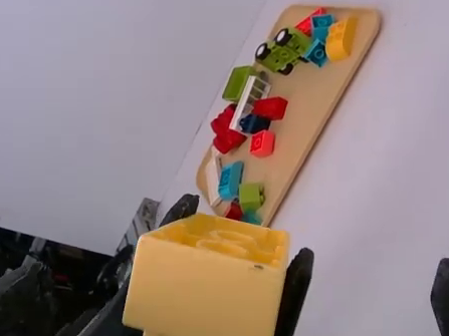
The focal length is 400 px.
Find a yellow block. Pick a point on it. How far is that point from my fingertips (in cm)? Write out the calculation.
Where the fingertips would meet: pixel (242, 283), depth ~ 9.5 cm
Yellow block: pixel (208, 275), depth ~ 7.7 cm
Forward = object depth - fingertip depth = 7.7 - 9.5 = -1.8 cm
Right of the fingertips ~ -0.7 cm
Down from the fingertips ~ -0.8 cm
Total distance = sqrt(forward**2 + right**2 + down**2) = sqrt((-1.8)**2 + (-0.7)**2 + (-0.8)**2) = 2.1 cm
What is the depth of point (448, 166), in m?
0.358
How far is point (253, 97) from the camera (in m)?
0.659
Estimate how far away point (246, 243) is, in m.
0.090
